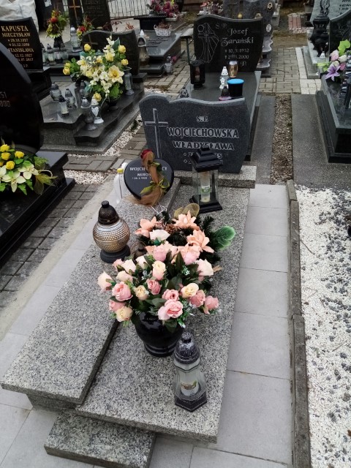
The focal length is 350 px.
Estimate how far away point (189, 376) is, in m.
1.02
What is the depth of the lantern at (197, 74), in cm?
351.1
